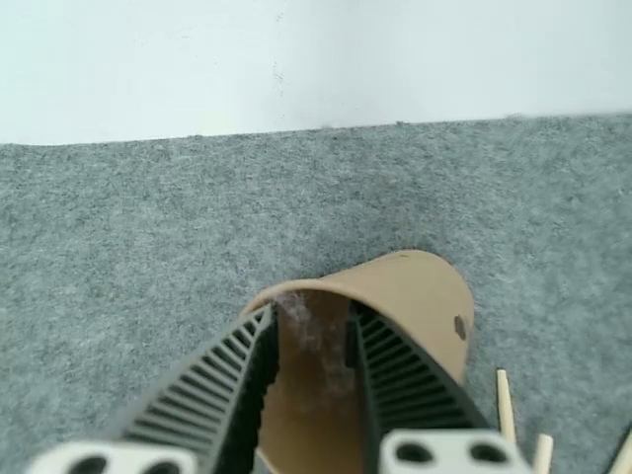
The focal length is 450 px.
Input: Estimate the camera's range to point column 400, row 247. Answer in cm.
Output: 22.2
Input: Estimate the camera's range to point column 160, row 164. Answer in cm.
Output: 22.7
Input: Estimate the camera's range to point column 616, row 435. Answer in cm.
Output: 20.3
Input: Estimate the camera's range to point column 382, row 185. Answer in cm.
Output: 22.4
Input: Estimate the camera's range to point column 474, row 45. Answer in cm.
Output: 22.9
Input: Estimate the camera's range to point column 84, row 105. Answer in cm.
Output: 23.4
